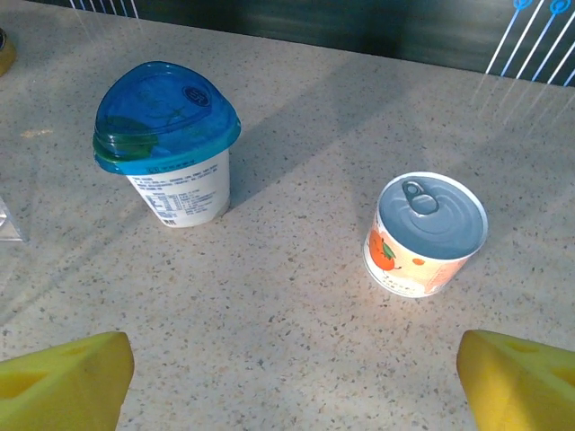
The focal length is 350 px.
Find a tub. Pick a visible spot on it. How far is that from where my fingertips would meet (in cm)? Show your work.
Where the fingertips would meet: pixel (294, 349), depth ≈ 9.3 cm
Tub: pixel (166, 144), depth ≈ 22.1 cm
Ahead = object depth - fingertip depth = 22.1 - 9.3 = 12.8 cm
Right of the fingertips ≈ -7.8 cm
Down from the fingertips ≈ -8.2 cm
Total distance = √(ahead² + right² + down²) = √(12.8² + (-7.8)² + (-8.2)²) = 17.1 cm
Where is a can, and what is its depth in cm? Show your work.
Location: (424, 235)
Edge pixels: (373, 278), (463, 186)
Apparent size = √((463 - 373)² + (278 - 186)²) = 129 px
Real size ≈ 9.4 cm
Distance = focal length · real size / apparent size = 350 · 9.4 / 129 = 25.5 cm
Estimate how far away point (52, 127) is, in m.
0.383
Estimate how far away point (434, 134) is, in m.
0.375
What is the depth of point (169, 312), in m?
0.263
